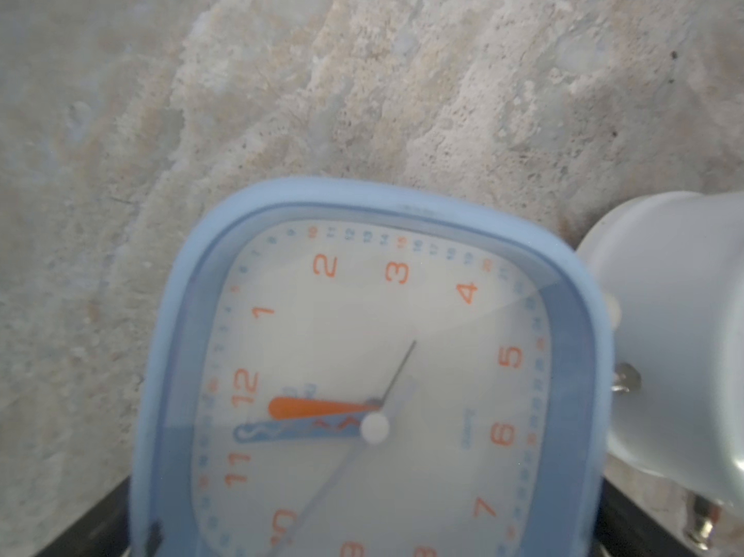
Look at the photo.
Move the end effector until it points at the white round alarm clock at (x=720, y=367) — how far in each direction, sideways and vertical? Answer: 0.071m to the right and 0.036m up.
